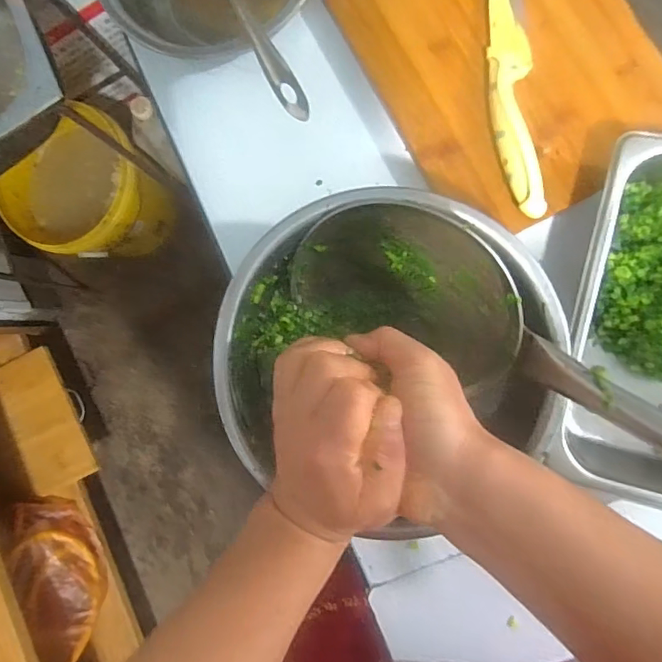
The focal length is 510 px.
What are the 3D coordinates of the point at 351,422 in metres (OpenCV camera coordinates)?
(0.008, 0.048, 0.277)

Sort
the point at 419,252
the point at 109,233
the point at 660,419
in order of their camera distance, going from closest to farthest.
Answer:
the point at 660,419
the point at 419,252
the point at 109,233

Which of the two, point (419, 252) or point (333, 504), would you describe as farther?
point (419, 252)

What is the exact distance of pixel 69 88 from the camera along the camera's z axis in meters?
0.988

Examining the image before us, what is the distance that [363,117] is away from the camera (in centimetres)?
46.9

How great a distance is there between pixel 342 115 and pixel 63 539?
108.6 centimetres

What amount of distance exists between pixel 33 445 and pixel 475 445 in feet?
3.764

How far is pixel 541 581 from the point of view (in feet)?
0.907

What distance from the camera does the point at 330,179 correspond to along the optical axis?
46.8cm

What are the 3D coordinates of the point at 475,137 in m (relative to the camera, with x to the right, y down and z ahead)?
(0.118, -0.165, 0.441)

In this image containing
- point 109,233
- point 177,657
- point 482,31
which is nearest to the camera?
point 177,657

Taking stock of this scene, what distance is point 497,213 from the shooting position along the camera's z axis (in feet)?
1.443

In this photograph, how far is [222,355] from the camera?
0.378 metres

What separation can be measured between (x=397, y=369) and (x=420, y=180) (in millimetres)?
227

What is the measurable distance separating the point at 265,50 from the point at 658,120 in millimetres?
317

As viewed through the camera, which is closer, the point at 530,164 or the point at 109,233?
the point at 530,164

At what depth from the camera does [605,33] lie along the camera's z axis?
0.433 m

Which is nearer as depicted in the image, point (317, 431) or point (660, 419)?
point (317, 431)

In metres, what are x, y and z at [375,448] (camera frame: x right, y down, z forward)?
(0.021, 0.062, 0.283)

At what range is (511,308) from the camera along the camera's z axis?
1.173 ft

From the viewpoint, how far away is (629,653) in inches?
10.10

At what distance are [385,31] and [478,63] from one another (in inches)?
3.35

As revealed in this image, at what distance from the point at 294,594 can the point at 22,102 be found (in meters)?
0.658
